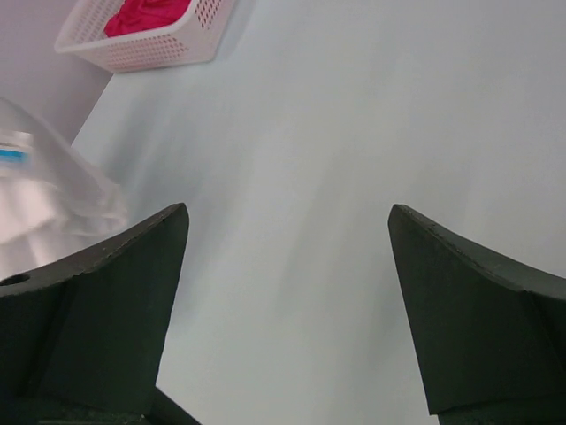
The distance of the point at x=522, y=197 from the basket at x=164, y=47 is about 0.579 meters.
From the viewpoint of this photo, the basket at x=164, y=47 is 0.591 meters away.
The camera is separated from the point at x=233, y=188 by 0.509 meters.
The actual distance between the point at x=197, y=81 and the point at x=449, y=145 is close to 0.484 meters.
